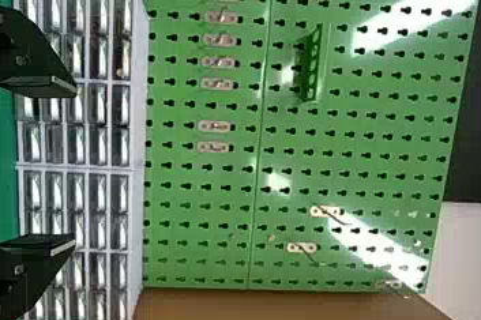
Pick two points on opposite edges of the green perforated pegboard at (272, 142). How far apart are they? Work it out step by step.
Real span: about 74.3 cm
Opposite edges: (150, 140), (449, 146)
Span in pixels = sqrt((449 - 150)^2 + (146 - 140)^2) = 299 px
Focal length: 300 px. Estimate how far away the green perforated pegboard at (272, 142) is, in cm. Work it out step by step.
Distance from the camera = focal length * real span / span in pixels = 300 * 74.3 / 299 = 74.5 cm
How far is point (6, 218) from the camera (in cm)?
51.7
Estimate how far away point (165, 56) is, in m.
0.669
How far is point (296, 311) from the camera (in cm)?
72.2
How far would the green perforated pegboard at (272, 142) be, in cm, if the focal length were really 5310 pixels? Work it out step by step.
Distance from the camera = focal length * real span / span in pixels = 5310 * 74.3 / 299 = 1319.5 cm
